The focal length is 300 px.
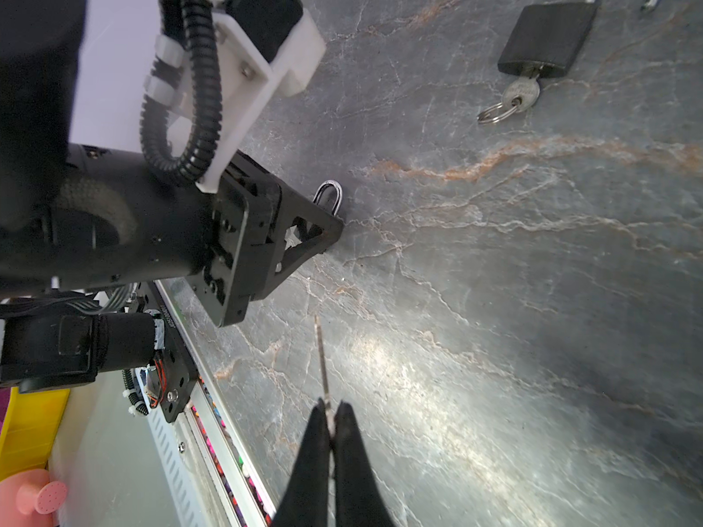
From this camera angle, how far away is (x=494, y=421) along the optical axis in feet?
0.512

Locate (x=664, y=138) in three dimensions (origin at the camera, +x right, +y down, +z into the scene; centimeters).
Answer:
(13.0, -4.9, 13.2)

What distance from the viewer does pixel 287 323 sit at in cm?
24.5

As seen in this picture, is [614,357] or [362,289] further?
[362,289]

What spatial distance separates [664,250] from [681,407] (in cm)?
5.6

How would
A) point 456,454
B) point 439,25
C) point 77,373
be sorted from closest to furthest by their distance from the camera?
point 456,454, point 439,25, point 77,373

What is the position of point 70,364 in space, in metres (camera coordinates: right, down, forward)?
(-0.265, 0.089, 0.261)

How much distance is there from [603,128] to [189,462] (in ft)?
1.354

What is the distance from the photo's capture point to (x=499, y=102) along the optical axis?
0.170 m

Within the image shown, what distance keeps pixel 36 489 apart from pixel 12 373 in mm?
498

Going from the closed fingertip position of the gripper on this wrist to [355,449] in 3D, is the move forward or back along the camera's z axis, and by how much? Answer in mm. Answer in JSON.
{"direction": "back", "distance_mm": 20}

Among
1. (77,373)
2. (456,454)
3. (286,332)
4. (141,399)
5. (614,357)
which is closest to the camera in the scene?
(614,357)

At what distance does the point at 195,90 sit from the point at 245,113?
0.087 feet

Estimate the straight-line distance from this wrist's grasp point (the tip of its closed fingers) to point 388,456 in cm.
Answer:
11.2

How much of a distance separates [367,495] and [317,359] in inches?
6.47

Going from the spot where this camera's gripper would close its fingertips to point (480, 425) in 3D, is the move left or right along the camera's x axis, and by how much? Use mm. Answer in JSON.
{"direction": "right", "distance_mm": 73}

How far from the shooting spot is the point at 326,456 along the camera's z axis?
2.84 inches

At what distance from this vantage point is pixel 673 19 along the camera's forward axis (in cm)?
13.4

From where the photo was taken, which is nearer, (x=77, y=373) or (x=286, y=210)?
(x=286, y=210)

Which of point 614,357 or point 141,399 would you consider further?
point 141,399

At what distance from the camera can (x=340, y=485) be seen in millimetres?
66

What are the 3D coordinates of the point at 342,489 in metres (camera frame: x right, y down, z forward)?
(-0.002, 0.045, 0.064)

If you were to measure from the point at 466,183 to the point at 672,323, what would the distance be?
0.331ft

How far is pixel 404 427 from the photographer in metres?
0.181

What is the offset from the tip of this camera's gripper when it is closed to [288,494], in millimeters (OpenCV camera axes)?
(-5, -3, -33)

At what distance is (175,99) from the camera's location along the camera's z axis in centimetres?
11.2

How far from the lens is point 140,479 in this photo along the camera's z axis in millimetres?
356
